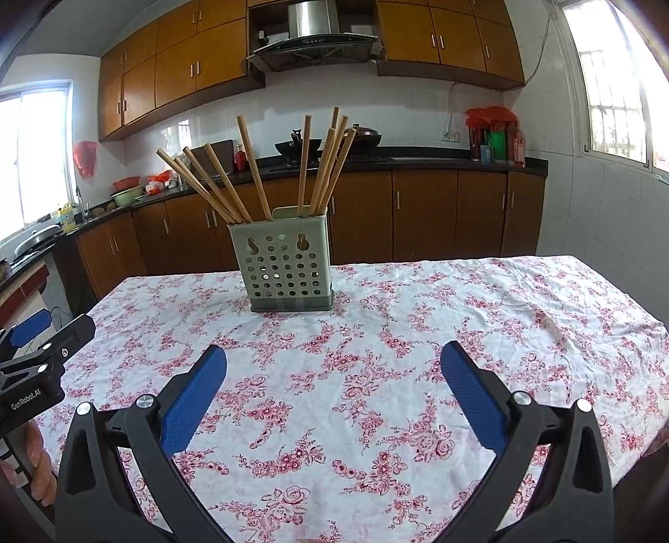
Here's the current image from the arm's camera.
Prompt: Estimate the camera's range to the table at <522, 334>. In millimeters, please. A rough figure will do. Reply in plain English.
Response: About 267 millimetres.

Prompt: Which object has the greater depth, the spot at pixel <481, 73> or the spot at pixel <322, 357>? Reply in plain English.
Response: The spot at pixel <481, 73>, it's more distant.

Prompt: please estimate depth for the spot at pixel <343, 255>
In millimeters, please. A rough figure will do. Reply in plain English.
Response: 1574 millimetres or so.

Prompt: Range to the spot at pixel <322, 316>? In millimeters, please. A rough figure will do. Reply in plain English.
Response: It's about 358 millimetres away.

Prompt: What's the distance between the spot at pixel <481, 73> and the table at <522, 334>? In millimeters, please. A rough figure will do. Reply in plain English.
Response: Roughly 1891 millimetres in a straight line.

